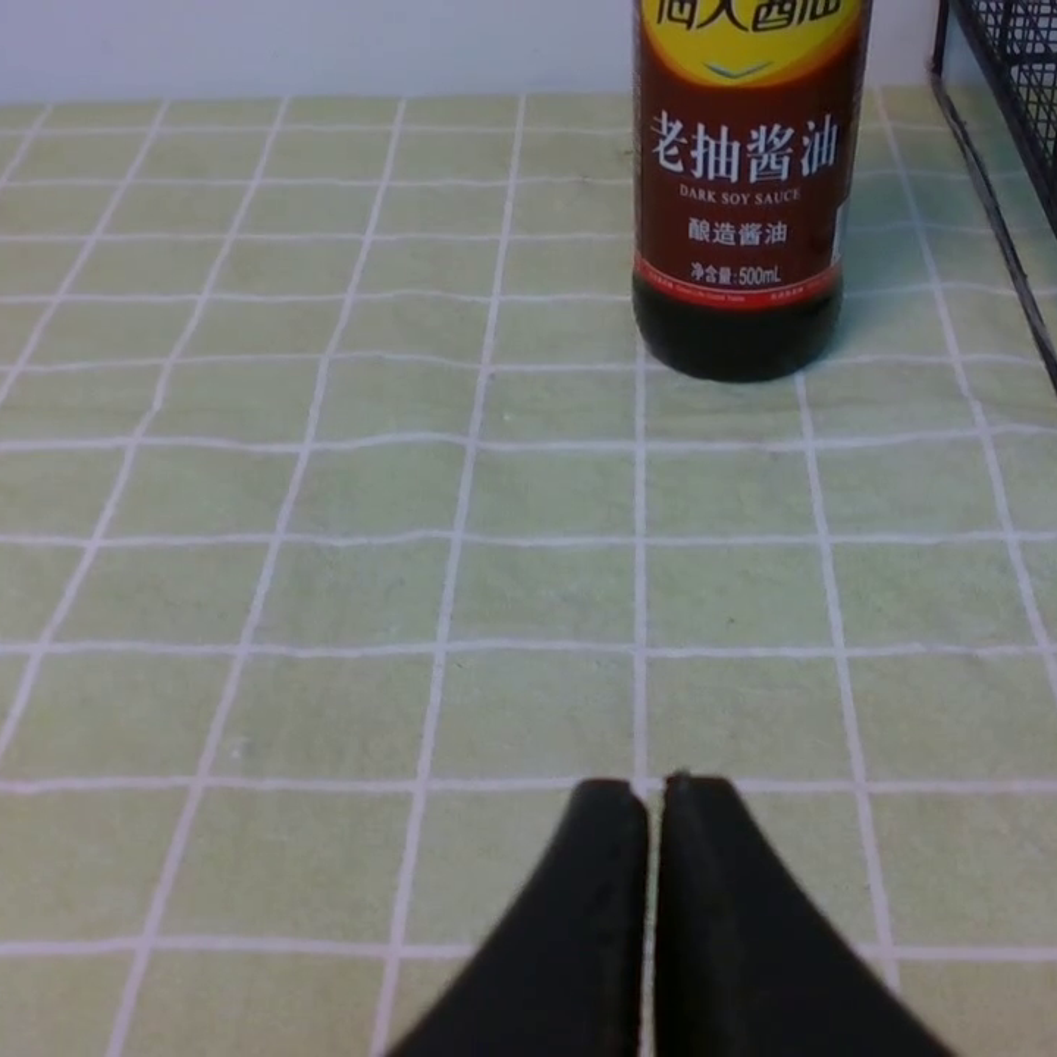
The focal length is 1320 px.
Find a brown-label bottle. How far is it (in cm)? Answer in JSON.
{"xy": [752, 63], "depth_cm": 33.3}
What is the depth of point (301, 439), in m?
0.39
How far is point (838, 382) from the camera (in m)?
0.40
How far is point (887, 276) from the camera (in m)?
0.44
